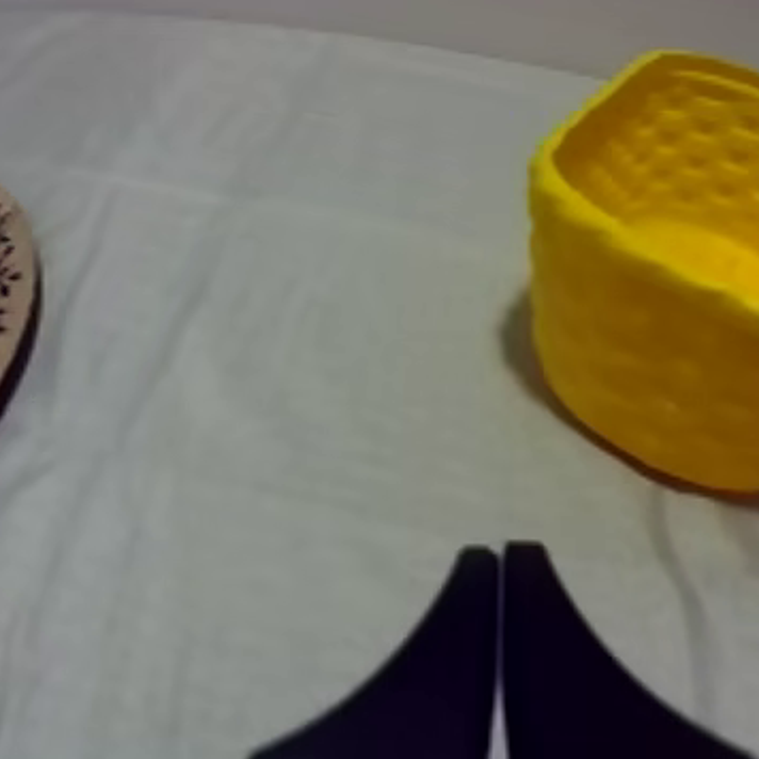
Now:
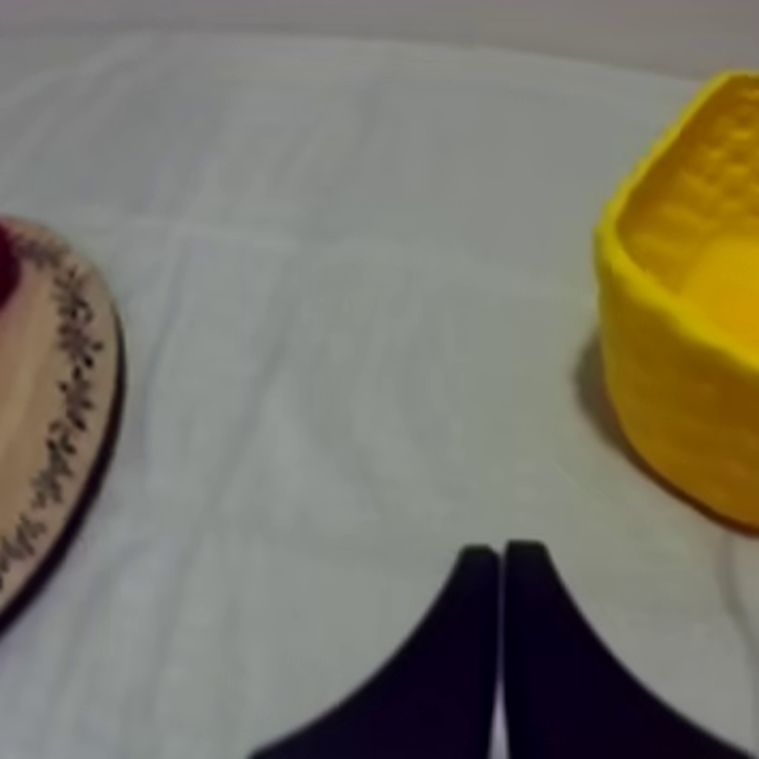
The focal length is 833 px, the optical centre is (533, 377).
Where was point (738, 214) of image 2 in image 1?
[665, 196]
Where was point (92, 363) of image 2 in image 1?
[8, 292]
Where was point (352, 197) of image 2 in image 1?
[282, 163]
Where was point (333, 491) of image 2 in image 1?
[246, 426]
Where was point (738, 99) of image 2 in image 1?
[670, 78]
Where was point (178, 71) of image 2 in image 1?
[117, 46]
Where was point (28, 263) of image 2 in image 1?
out of view
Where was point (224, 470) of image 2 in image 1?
[135, 401]
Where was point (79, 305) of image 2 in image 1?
[0, 240]
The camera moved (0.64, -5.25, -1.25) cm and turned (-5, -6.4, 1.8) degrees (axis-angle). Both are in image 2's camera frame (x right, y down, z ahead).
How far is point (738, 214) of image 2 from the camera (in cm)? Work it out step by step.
In image 1: (665, 196)
Lens distortion: too large to triangulate
Depth ≈ 44.5 cm
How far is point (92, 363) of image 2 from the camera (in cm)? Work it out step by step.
In image 1: (8, 292)
Lens distortion: too large to triangulate
Depth ≈ 34.3 cm
